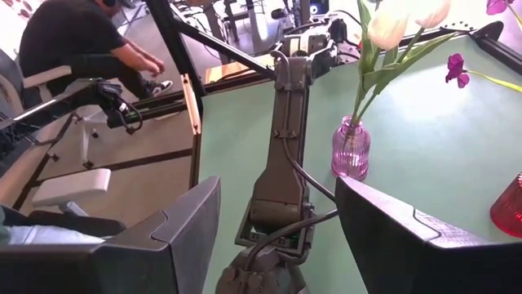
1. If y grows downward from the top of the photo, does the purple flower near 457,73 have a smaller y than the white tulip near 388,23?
no
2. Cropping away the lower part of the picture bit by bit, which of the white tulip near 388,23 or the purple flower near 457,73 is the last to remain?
the white tulip
